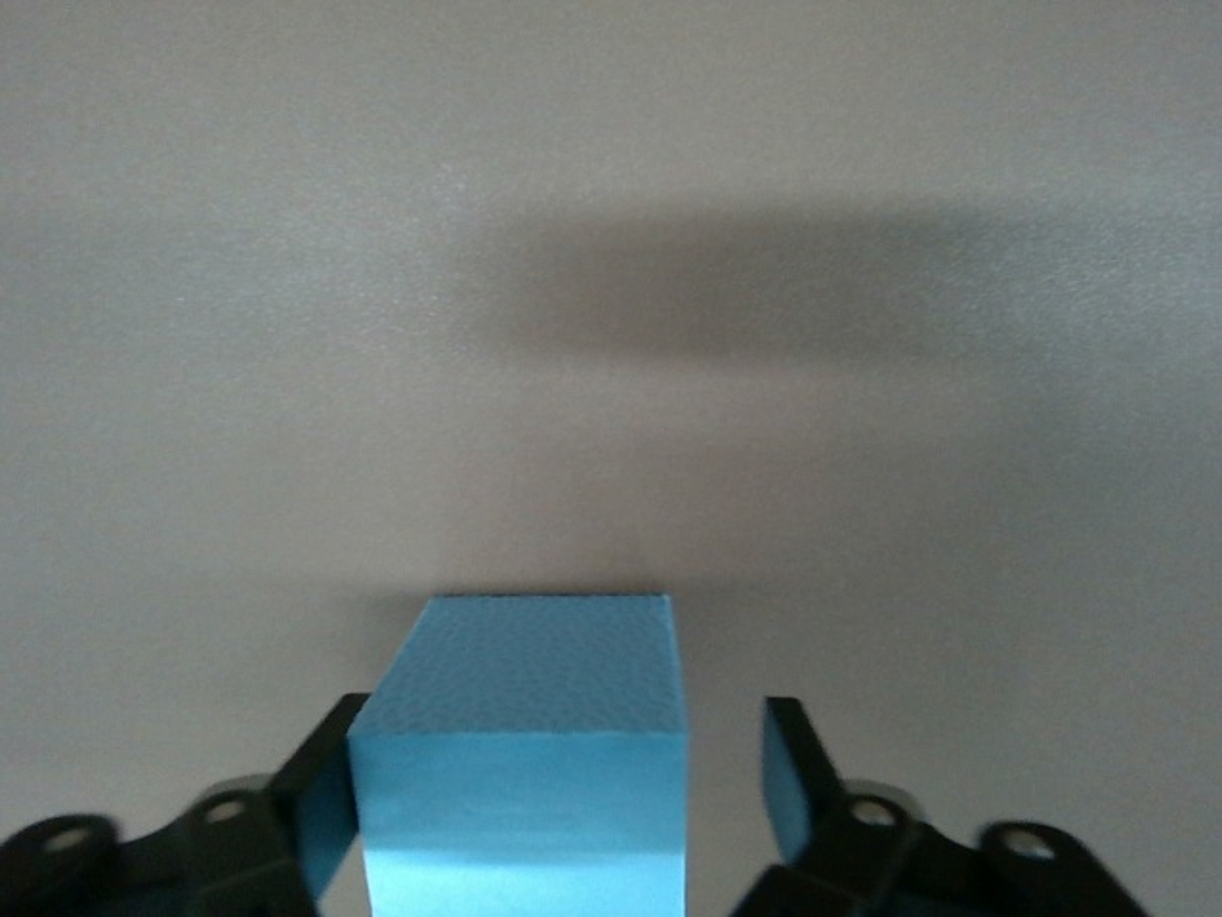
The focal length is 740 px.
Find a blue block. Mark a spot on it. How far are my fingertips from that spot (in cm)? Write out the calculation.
Where the fingertips would meet: at (570, 746), depth ≈ 16.4 cm
Blue block: at (520, 736), depth ≈ 12.9 cm
Forward = object depth - fingertip depth = 12.9 - 16.4 = -3.5 cm
Right of the fingertips ≈ -0.7 cm
Down from the fingertips ≈ -1.5 cm
Total distance = √(forward² + right² + down²) = √((-3.5)² + (-0.7)² + (-1.5)²) = 3.9 cm
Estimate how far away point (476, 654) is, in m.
0.157
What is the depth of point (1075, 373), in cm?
17.1
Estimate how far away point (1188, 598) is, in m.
0.184
